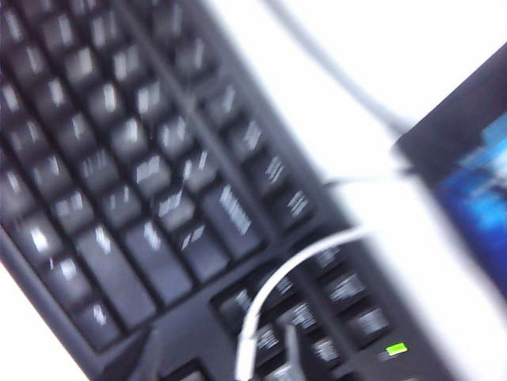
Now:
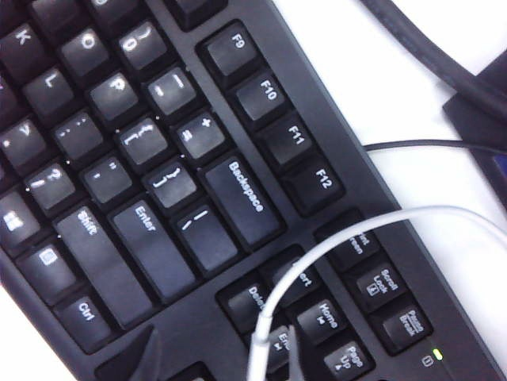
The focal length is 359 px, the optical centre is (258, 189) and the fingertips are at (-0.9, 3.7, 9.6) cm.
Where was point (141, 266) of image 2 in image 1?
[147, 277]
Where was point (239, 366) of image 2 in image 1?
[230, 361]
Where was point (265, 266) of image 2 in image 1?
[251, 275]
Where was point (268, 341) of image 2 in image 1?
[255, 338]
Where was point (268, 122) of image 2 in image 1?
[252, 161]
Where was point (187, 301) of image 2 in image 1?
[185, 306]
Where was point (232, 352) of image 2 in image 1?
[224, 349]
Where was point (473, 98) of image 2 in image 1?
[418, 137]
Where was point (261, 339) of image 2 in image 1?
[248, 336]
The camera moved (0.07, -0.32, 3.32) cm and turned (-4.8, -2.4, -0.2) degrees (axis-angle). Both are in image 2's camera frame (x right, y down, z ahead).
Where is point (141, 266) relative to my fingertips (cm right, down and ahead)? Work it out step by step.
Match in image 1: (147, 277)
Lens distortion: small
Corrected for the turn = (147, 277) rotated by (4.8, 2.4, 0.2) degrees = (165, 244)
Parallax in x = 165 - 141 = 24 px
Pixels from centre = 165 - 258 = -93 px
Depth = (focal length * move right - pixels from centre * move ahead) / parallax = (359 * 0.07 - (-93) * 3.32) / 24 = (25.13 - (-308.76)) / 24 = 333.89 / 24 = 13.9 cm
Right of the camera = (x - centre x) * depth / focal length = (141 - 258) * 13.9 / 359 = -4.5 cm
Down from the camera = (y - centre y) * depth / focal length = (266 - 189) * 13.9 / 359 = 3.0 cm
Offset = (right, down, depth) - fingertips = (-4.5, 3.0, 13.9) - (-0.9, 3.7, 9.6) = (-3.6, -0.7, 4.3) cm
Between the fingers? no
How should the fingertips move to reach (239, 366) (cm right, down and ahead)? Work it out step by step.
Match in image 1: (230, 361)
Lens distortion: small
Corrected for the turn = (230, 361) rotated by (4.8, 2.4, 0.2) degrees = (245, 325)
Parallax in y = 325 - 366 = -41 px
Pixels from centre = 325 - 189 = 136 px
Depth = (focal length * move down - pixels from centre * move ahead) / parallax = (359 * (-0.32) - 136 * 3.32) / (-41) = (-114.88 - 451.52) / (-41) = -566.4 / (-41) = 13.8 cm
Right of the camera = (x - centre x) * depth / focal length = (239 - 258) * 13.8 / 359 = -0.7 cm
Down from the camera = (y - centre y) * depth / focal length = (366 - 189) * 13.8 / 359 = 6.8 cm
Offset = (right, down, depth) - fingertips = (-0.7, 6.8, 13.8) - (-0.9, 3.7, 9.6) = (0.2, 3.1, 4.2) cm
Between the fingers? no
